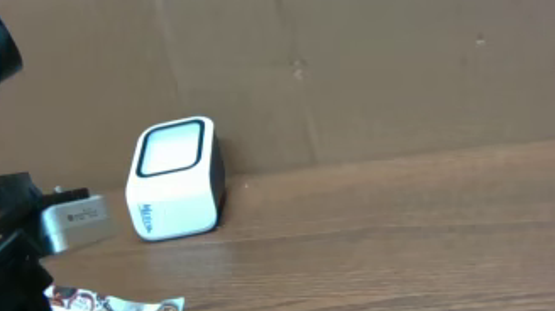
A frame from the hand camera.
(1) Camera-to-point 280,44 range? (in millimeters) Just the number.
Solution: 607
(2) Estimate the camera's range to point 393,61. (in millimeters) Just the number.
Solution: 582
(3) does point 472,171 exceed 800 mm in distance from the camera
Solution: No.
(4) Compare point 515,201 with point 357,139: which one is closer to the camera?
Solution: point 515,201
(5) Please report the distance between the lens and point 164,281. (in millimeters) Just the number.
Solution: 491
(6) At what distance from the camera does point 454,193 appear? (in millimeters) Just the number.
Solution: 515
